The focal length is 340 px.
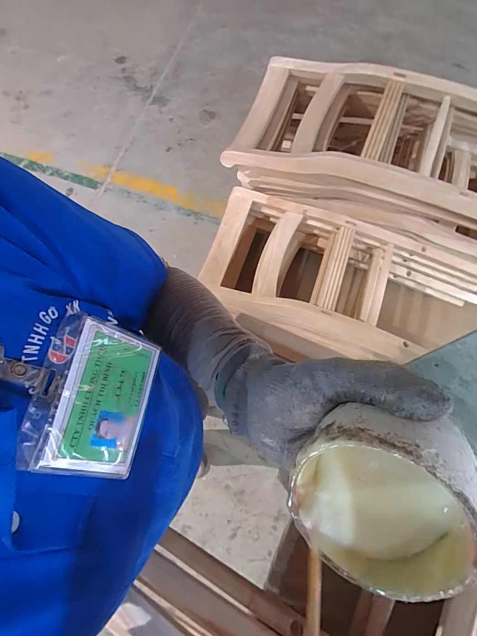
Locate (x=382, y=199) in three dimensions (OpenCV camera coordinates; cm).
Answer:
(45.4, -37.3, 107.0)

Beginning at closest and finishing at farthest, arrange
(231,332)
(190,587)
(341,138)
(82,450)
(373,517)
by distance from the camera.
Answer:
(373,517)
(82,450)
(231,332)
(190,587)
(341,138)

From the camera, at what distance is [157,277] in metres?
0.320

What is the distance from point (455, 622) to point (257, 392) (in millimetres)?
351

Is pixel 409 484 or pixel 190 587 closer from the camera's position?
pixel 409 484

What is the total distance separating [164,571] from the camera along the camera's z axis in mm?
441

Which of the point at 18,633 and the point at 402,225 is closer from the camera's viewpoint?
the point at 18,633

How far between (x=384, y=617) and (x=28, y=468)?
1.795 ft

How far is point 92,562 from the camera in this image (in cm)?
22.7

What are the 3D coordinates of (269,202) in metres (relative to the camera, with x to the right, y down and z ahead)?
(0.107, -0.394, 1.157)

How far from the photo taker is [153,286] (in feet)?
1.024

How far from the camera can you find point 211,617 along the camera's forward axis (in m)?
0.407

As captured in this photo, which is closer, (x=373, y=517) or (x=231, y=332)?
(x=373, y=517)

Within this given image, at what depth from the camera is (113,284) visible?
265 mm

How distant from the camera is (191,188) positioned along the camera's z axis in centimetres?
165.8

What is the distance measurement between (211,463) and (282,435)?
1.174 m

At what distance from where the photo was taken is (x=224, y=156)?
1024 mm

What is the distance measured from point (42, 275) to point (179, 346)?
0.128 metres

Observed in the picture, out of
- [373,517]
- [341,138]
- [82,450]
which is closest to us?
[373,517]

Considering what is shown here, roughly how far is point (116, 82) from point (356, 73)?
144.0 cm

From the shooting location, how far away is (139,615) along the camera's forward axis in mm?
363

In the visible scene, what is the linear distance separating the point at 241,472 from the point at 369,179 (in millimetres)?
1071

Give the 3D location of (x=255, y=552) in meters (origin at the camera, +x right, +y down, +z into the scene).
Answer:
(0.058, 0.816, 1.180)
